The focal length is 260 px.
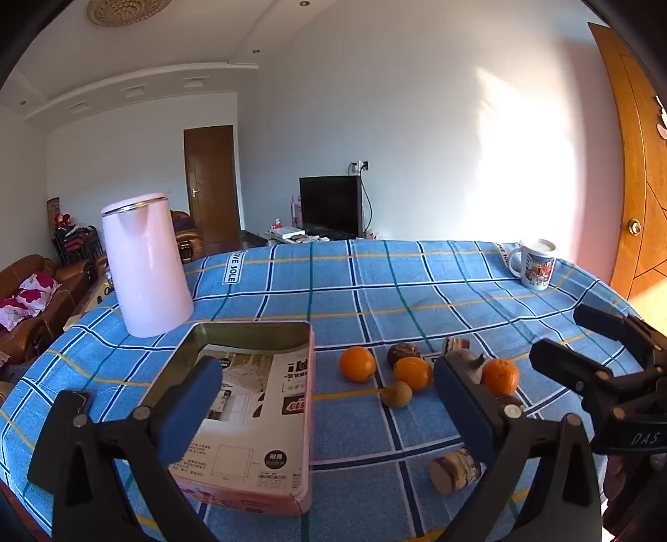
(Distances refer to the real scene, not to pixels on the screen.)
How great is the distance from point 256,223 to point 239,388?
3.925 metres

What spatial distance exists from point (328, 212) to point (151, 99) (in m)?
3.748

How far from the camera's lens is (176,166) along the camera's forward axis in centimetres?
329.1

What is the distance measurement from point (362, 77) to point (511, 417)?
81.96 inches

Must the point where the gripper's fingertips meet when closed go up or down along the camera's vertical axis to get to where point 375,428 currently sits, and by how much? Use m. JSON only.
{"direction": "down", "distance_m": 0.092}

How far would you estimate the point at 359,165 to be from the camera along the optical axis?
1730 millimetres

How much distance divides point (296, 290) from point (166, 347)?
242 mm

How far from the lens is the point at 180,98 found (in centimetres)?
282.7

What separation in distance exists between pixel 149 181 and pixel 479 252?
4.338m

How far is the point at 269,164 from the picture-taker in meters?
2.979

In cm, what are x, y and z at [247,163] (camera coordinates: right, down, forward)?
(-126.9, -196.0, 363.6)

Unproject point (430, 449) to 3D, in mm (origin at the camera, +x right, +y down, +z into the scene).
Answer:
(87, 137, 168)

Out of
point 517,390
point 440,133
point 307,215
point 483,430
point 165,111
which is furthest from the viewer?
point 165,111

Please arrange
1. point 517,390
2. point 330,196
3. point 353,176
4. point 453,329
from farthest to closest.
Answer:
1. point 330,196
2. point 353,176
3. point 453,329
4. point 517,390

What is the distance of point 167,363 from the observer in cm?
21.3

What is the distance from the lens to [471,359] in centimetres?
20.8

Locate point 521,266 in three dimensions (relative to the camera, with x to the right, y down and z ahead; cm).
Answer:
(44.1, -4.2, 45.2)

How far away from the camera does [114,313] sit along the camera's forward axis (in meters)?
0.350

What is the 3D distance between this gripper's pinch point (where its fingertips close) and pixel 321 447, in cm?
11.5

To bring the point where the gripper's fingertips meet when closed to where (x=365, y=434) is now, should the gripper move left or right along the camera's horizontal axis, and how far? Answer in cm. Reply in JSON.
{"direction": "right", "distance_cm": 3.4}

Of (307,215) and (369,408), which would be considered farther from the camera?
(307,215)

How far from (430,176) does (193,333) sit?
146.9 centimetres

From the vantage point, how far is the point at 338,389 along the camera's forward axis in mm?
248

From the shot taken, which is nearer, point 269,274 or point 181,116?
point 269,274

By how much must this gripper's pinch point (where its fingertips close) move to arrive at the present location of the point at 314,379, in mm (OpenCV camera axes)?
(-12, 66, 130)

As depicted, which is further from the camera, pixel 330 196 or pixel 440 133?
pixel 330 196

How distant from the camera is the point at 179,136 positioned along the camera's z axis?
3120 mm
